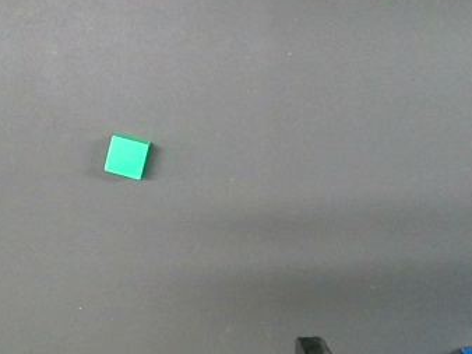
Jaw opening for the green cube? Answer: Roughly 1.5 inches.
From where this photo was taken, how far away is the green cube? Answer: Roughly 20.9 inches.
